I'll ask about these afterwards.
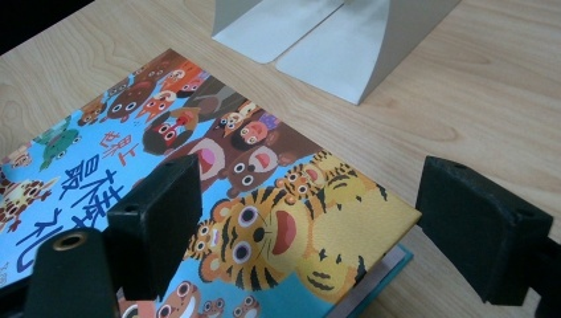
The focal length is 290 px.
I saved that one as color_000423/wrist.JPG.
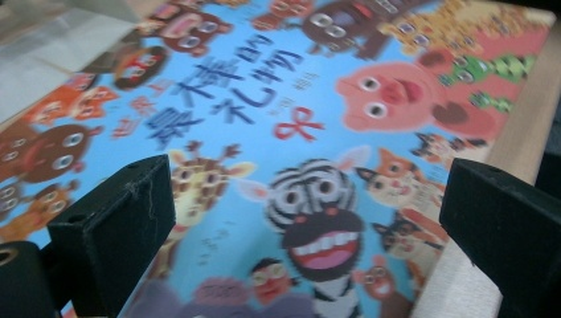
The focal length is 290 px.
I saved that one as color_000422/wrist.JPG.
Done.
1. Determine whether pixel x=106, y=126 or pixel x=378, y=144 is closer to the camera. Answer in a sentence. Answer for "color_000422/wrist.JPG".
Weighing pixel x=106, y=126 against pixel x=378, y=144 for camera distance, the nearer is pixel x=378, y=144.
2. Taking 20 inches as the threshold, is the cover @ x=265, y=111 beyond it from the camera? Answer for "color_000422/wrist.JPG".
Nope.
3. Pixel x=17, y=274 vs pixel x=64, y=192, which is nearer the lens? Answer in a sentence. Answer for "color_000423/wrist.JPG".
In the depth comparison of pixel x=17, y=274 and pixel x=64, y=192, the closer one is pixel x=17, y=274.
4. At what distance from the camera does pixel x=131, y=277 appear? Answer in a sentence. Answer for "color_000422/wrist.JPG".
From the look of it, pixel x=131, y=277 is 2.7 inches from the camera.
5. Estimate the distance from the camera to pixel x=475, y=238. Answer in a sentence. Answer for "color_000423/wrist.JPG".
Seen from the camera, pixel x=475, y=238 lies at a depth of 2.8 inches.
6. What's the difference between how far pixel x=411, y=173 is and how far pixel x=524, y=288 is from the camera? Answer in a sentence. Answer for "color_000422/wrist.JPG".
Taking pixel x=524, y=288 as the reference, pixel x=411, y=173 is farther away by 3.3 inches.
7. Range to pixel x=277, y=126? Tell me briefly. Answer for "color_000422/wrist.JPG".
Along the camera's viewing axis, pixel x=277, y=126 is 6.8 inches out.
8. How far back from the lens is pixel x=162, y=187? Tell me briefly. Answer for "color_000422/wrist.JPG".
From the lens, pixel x=162, y=187 is about 3.3 inches away.
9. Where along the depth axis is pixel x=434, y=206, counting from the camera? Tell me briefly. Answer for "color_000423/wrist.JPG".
Pixel x=434, y=206 has a depth from the camera of 3.4 inches.
